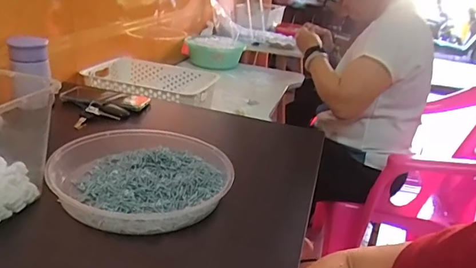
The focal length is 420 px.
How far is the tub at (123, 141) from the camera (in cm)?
56.2
